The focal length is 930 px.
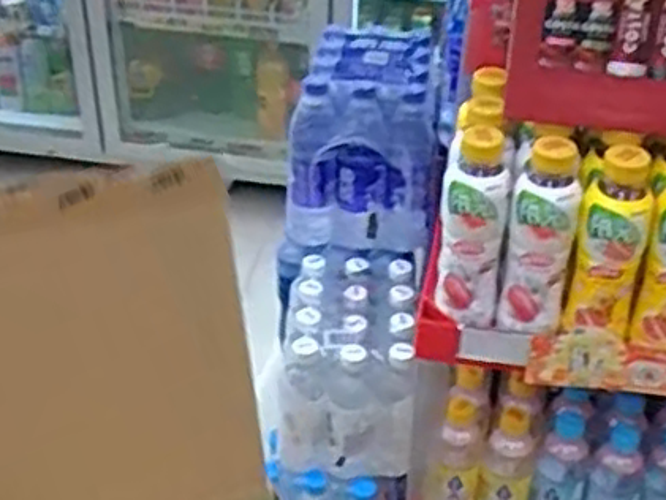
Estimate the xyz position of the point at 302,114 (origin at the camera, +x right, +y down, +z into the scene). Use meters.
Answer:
(-0.038, -0.170, 1.177)

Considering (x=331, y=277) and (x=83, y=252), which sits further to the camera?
(x=331, y=277)

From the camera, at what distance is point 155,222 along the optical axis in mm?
533

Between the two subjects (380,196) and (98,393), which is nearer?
(98,393)

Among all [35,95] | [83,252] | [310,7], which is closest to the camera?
[83,252]

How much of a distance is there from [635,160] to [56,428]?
1.783ft

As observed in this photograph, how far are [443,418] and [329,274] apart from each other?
0.255 m

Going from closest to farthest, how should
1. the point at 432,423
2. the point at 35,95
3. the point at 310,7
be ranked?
1. the point at 432,423
2. the point at 310,7
3. the point at 35,95

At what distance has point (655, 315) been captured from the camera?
889mm

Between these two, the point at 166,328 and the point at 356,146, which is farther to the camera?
the point at 356,146

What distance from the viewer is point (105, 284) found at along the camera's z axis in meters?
0.534

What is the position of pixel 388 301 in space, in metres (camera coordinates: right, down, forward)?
(0.070, 0.065, 1.176)

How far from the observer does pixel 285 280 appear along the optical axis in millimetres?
1319

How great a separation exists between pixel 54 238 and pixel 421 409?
0.633m

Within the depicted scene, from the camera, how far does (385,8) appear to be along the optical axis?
2.347 meters

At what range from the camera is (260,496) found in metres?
0.581

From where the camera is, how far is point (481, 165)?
86.3 cm

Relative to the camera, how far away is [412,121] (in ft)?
3.844

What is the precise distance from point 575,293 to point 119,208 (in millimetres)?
511

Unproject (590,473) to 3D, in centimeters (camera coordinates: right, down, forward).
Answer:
(29.4, 25.5, 105.3)

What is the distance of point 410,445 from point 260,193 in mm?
1449

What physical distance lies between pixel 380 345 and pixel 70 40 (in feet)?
5.530

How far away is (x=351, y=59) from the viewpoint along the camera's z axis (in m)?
1.232
